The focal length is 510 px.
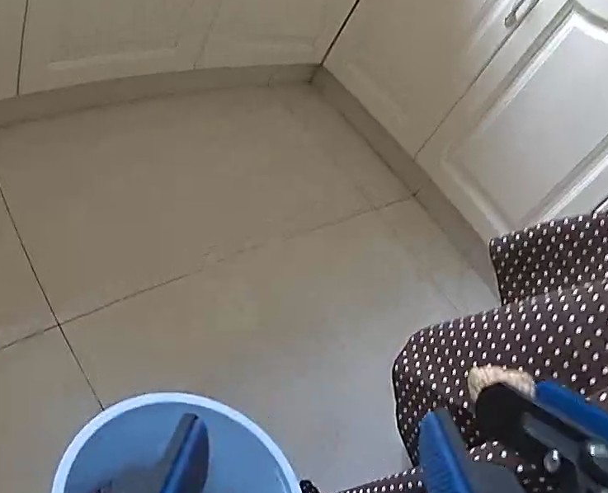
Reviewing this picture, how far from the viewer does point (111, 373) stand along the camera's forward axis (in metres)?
0.722

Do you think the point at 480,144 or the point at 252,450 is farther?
the point at 480,144

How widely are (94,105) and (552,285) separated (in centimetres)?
98.7

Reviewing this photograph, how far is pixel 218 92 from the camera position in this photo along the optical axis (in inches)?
50.18

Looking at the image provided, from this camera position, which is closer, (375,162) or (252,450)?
(252,450)

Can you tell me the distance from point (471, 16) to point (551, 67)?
0.229 metres

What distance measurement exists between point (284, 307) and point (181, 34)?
2.083ft

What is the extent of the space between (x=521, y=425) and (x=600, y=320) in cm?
21.8

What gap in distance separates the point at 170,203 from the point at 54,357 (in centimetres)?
39.9

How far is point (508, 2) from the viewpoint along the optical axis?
99.1 cm

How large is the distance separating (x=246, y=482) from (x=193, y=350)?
0.323 meters

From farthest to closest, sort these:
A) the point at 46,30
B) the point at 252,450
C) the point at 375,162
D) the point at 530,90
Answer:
the point at 375,162, the point at 530,90, the point at 46,30, the point at 252,450

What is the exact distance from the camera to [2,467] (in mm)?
560

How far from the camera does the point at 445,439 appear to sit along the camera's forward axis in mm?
107

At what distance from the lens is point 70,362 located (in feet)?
2.309

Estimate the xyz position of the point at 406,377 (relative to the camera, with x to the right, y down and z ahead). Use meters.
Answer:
(0.096, 0.123, 0.461)

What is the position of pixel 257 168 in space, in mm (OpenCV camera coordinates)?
(-105, -178, 1151)

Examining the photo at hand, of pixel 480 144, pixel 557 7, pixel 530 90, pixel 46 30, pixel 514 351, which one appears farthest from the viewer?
pixel 480 144

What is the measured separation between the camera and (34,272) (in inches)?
30.07

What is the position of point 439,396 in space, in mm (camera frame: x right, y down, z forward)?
(117, 128, 416)

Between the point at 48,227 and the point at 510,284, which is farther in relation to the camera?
the point at 48,227

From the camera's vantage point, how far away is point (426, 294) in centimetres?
113.5

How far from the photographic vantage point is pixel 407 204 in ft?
4.320
